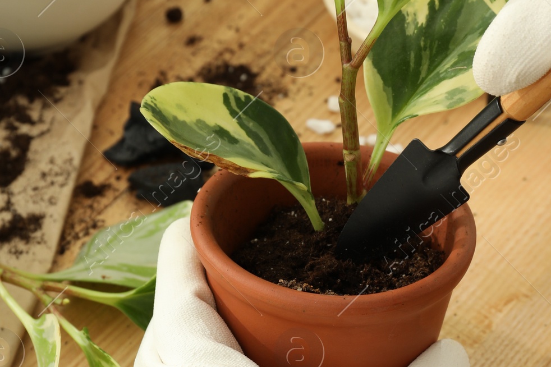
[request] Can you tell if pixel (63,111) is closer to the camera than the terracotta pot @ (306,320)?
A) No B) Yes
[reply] A)
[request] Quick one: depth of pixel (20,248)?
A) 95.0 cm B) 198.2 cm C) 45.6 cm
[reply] C)
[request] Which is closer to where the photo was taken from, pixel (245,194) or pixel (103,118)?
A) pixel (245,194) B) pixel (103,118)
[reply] A)
